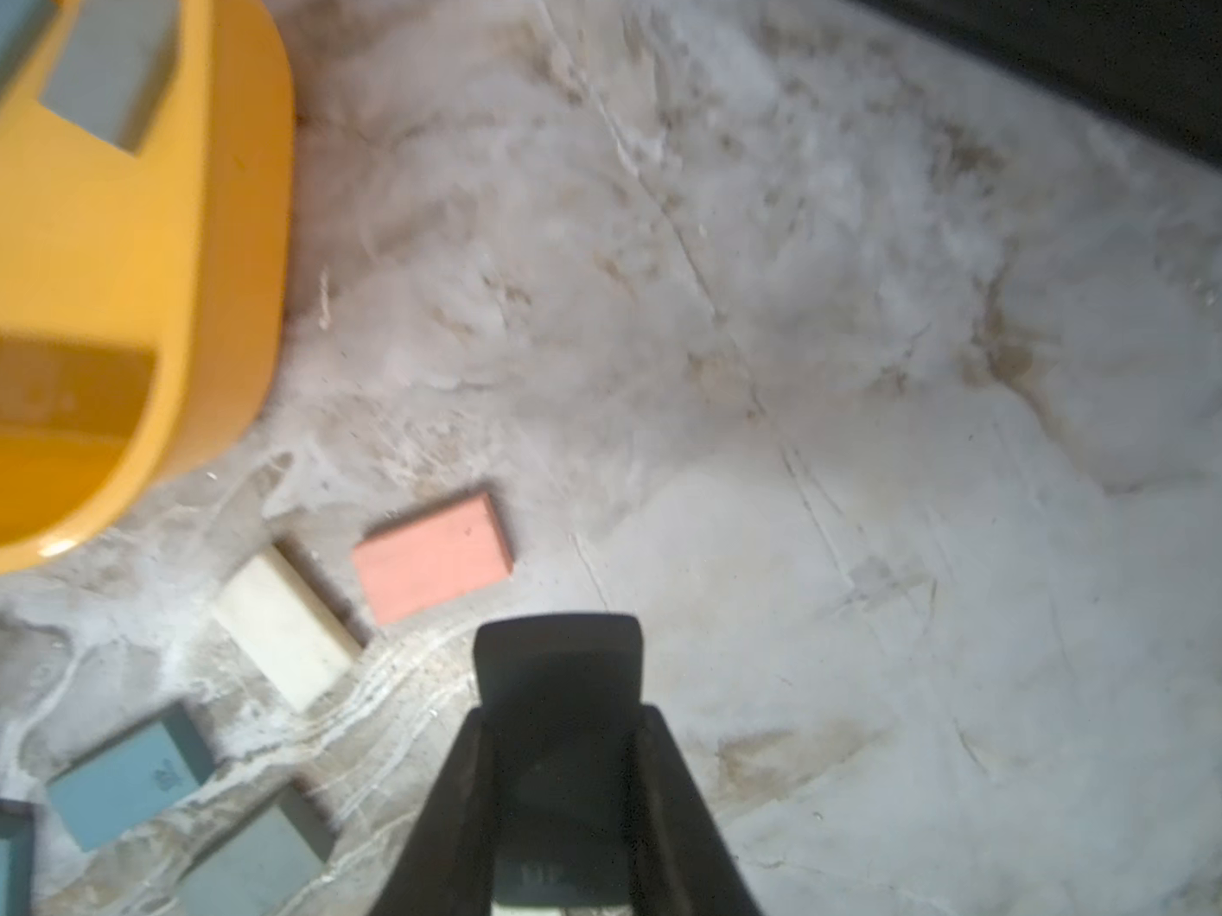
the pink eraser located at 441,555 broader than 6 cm No.
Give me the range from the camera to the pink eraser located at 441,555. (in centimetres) 18 cm.
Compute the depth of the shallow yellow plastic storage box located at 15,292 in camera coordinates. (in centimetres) 18 cm.
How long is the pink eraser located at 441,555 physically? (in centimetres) 5 cm.
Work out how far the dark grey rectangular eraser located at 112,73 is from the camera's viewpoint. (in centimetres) 17 cm.
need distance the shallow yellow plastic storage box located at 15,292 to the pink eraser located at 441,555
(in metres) 0.15 m.
